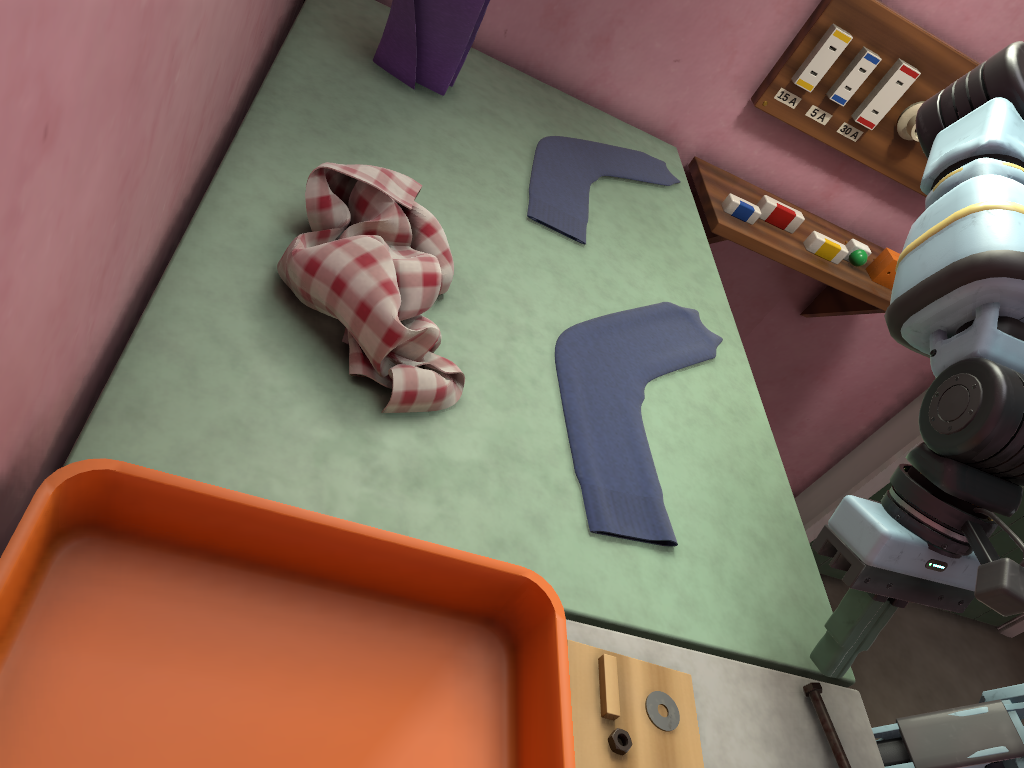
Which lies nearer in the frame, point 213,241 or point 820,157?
point 213,241

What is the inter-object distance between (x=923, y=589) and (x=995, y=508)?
0.246 ft

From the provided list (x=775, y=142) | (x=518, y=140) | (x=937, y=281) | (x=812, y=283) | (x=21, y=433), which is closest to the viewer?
(x=21, y=433)

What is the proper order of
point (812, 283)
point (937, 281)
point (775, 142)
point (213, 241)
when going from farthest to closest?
point (812, 283)
point (775, 142)
point (213, 241)
point (937, 281)

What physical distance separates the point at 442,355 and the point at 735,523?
0.982 feet

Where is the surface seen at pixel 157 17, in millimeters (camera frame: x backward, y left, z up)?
(-361, 165, 171)

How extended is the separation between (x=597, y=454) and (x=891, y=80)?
2.845 feet

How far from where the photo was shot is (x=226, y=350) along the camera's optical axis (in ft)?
1.830

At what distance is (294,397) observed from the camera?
0.558m

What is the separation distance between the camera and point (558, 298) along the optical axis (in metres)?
0.804

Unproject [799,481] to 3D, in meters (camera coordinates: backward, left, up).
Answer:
(-1.903, -0.705, -0.239)

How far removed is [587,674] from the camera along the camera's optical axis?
19.97 inches

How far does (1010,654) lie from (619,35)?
6.689 feet

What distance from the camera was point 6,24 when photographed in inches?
8.30

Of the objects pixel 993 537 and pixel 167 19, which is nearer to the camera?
pixel 167 19

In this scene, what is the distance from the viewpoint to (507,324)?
2.405 feet

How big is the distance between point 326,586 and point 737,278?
3.883 ft

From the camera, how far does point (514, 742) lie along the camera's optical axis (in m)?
0.452

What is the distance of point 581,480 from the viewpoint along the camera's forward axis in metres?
0.632

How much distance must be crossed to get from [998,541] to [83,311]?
2109 mm

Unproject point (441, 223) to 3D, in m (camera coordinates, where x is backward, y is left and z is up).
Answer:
(-0.797, 0.072, 0.165)

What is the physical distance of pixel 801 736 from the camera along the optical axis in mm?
563

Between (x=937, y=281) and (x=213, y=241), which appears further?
(x=213, y=241)
